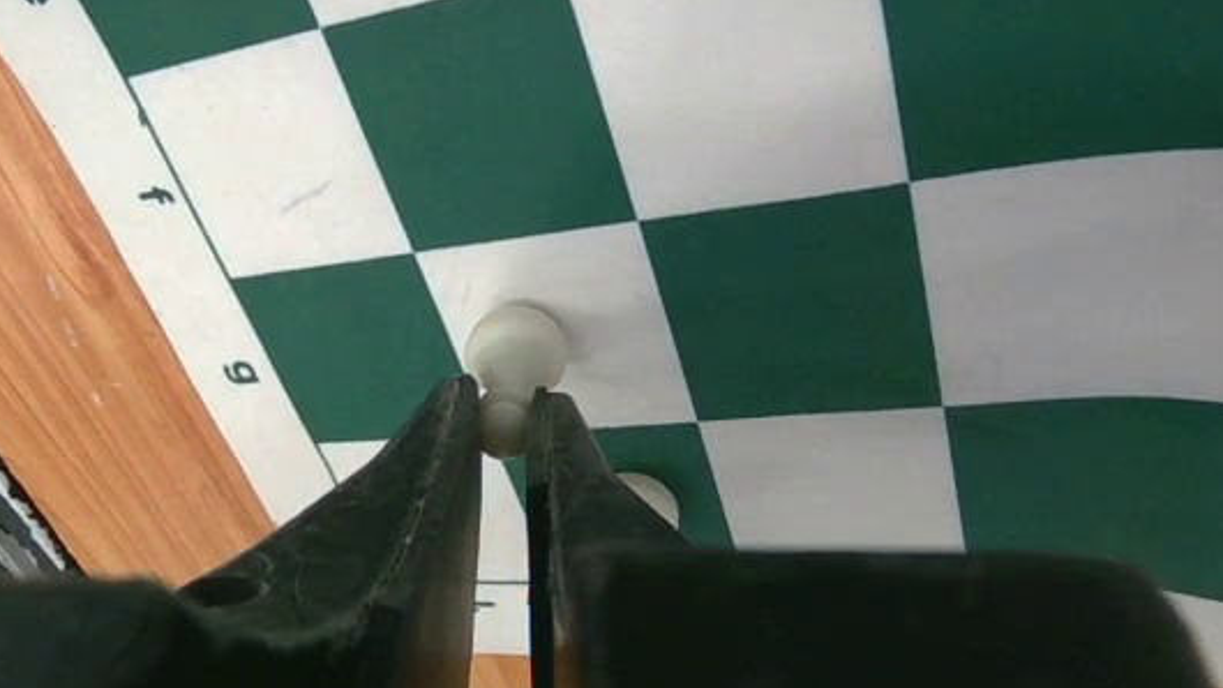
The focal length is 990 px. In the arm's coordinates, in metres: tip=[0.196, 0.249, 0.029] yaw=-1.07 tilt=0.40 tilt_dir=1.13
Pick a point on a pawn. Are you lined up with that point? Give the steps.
Pawn: pixel (515, 342)
Spot straight below the gripper: (516, 378)
Error right in the image ~ 0.000 m
Error up in the image ~ 0.006 m
Image right, in the arm's axes = (cos(yaw), sin(yaw)) = (cos(-1.07), sin(-1.07)) = (0.480, -0.877)
Image up, in the arm's axes = (-sin(yaw), cos(yaw)) = (0.877, 0.480)
Move = error right * image right + error up * image up = 0.000 * (0.480, -0.877) + 0.006 * (0.877, 0.480) = (0.005, 0.003) m
Target = tip + move = (0.196, 0.249) + (0.005, 0.003) = (0.201, 0.252) m
Distance to move = sqrt(0.005**2 + 0.003**2) = 0.006 m
Lined up (within 0.02 m)? 0.006 < 0.02, so yes
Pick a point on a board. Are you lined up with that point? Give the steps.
Board: pixel (931, 70)
Spot straight below the gripper: (516, 378)
Error right in the image ~ 0.053 m
Error up in the image ~ 0.052 m
Image right, in the arm's axes = (cos(yaw), sin(yaw)) = (cos(-1.07), sin(-1.07)) = (0.480, -0.877)
Image up, in the arm's axes = (-sin(yaw), cos(yaw)) = (0.877, 0.480)
Move = error right * image right + error up * image up = 0.053 * (0.480, -0.877) + 0.052 * (0.877, 0.480) = (0.071, -0.022) m
Target = tip + move = (0.196, 0.249) + (0.071, -0.022) = (0.267, 0.227) m
Distance to move = sqrt(0.071**2 + (-0.022)**2) = 0.074 m
Lined up (within 0.02 m)? 0.074 >= 0.02, so no
